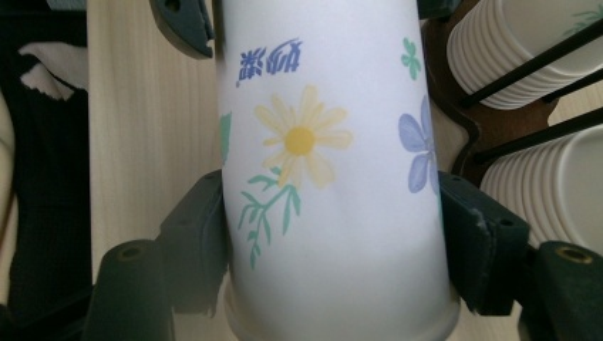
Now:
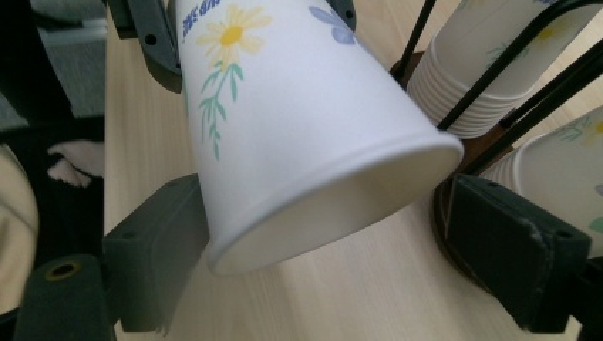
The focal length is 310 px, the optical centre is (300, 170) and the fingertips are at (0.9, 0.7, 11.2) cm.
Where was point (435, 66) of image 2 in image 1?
[497, 19]
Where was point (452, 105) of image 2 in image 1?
[502, 73]
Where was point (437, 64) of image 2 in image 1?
[500, 18]
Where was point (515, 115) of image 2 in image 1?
[562, 91]
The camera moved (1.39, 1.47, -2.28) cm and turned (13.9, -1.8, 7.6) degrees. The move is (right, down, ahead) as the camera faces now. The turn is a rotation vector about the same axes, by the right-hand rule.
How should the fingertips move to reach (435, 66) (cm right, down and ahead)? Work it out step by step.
In image 1: (497, 19)
Lens distortion: small
Corrected for the turn = (497, 19) rotated by (-13.9, 1.8, -7.6) degrees = (477, 79)
Disparity in x = 477 - 435 = 42 px
Pixels from centre = 477 - 300 = 177 px
Depth = (focal length · move right - pixels from centre · move ahead) / disparity = (310 · 1.39 - 177 · (-2.28)) / 42 = (430.9 - (-403.56)) / 42 = 834.46 / 42 = 19.9 cm
Right of the camera = (x - centre x) · depth / focal length = (435 - 300) · 19.9 / 310 = 8.7 cm
Down from the camera = (y - centre y) · depth / focal length = (66 - 170) · 19.9 / 310 = -6.7 cm
From the fingertips = (right, down, depth) - fingertips = (8.7, -6.7, 19.9) - (0.9, 0.7, 11.2) = (7.8, -7.4, 8.7) cm
Between the fingers? no
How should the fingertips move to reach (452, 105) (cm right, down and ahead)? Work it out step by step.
In image 1: (502, 73)
Lens distortion: small
Corrected for the turn = (502, 73) rotated by (-13.9, 1.8, -7.6) degrees = (495, 125)
Disparity in x = 495 - 452 = 43 px
Pixels from centre = 495 - 300 = 195 px
Depth = (focal length · move right - pixels from centre · move ahead) / disparity = (310 · 1.39 - 195 · (-2.28)) / 43 = (430.9 - (-444.6)) / 43 = 875.5 / 43 = 20.4 cm
Right of the camera = (x - centre x) · depth / focal length = (452 - 300) · 20.4 / 310 = 10.0 cm
Down from the camera = (y - centre y) · depth / focal length = (105 - 170) · 20.4 / 310 = -4.3 cm
From the fingertips = (right, down, depth) - fingertips = (10.0, -4.3, 20.4) - (0.9, 0.7, 11.2) = (9.1, -5.0, 9.2) cm
Between the fingers? no
